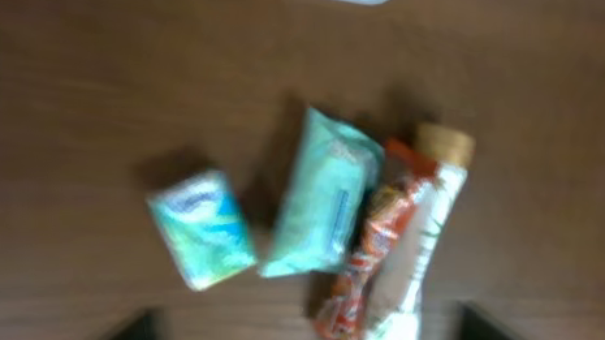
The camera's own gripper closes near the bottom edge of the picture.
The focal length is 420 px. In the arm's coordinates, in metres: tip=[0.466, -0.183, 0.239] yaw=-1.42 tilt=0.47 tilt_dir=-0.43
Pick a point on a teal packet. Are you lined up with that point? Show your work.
Teal packet: pixel (337, 167)
Where the gripper would land: (228, 203)
Offset right in the image ≈ 0.081 m
Offset up in the image ≈ 0.026 m
Image right, in the arm's axes = (cos(yaw), sin(yaw)) = (cos(-1.42), sin(-1.42)) = (0.150, -0.989)
Image up, in the arm's axes = (-sin(yaw), cos(yaw)) = (0.989, 0.150)
Move = offset right × image right + offset up × image up = 0.081 × (0.150, -0.989) + 0.026 × (0.989, 0.150) = (0.038, -0.076) m
New position = tip + move = (0.466, -0.183) + (0.038, -0.076) = (0.504, -0.259) m
Distance to move = √(0.038² + (-0.076)²) = 0.085 m
Lined up (within 0.02 m)? 0.085 ≥ 0.02, so no
